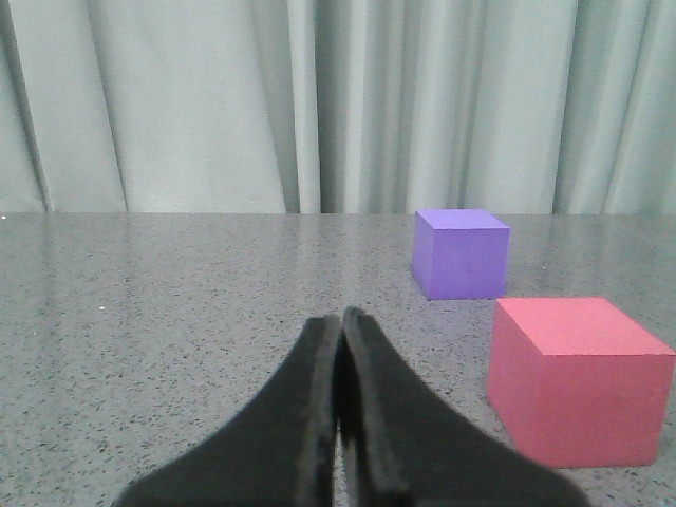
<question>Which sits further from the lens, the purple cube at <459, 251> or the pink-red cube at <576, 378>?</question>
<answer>purple cube</answer>
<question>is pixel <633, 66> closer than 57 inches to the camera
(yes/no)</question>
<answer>yes</answer>
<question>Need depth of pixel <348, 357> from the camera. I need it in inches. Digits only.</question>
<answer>4.1</answer>
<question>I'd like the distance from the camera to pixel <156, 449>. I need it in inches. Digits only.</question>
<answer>9.7</answer>
